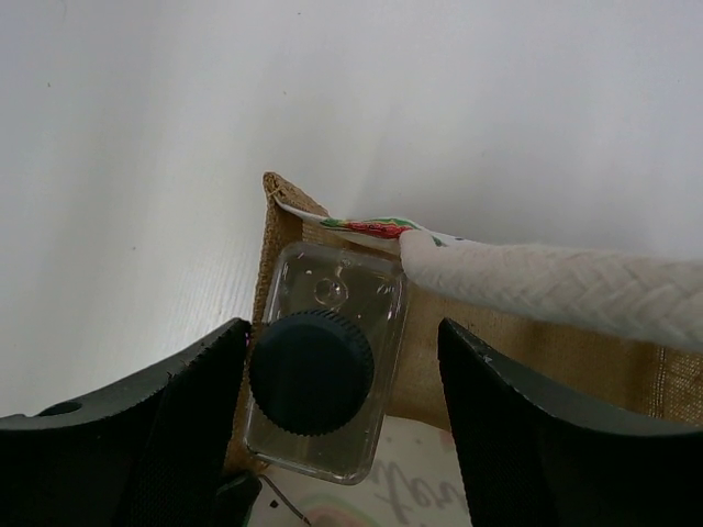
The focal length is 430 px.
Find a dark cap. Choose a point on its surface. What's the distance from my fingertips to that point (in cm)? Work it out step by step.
Where the fingertips would meet: at (340, 325), depth ≈ 14.9 cm
Dark cap: at (313, 371), depth ≈ 11.7 cm
Forward = object depth − fingertip depth = 11.7 − 14.9 = -3.2 cm
Right of the fingertips ≈ -0.7 cm
Down from the fingertips ≈ 0.8 cm
Distance = √(forward² + right² + down²) = √((-3.2)² + (-0.7)² + 0.8²) = 3.4 cm
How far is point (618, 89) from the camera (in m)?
0.28
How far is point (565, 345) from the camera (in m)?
0.27
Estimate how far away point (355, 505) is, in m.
0.19
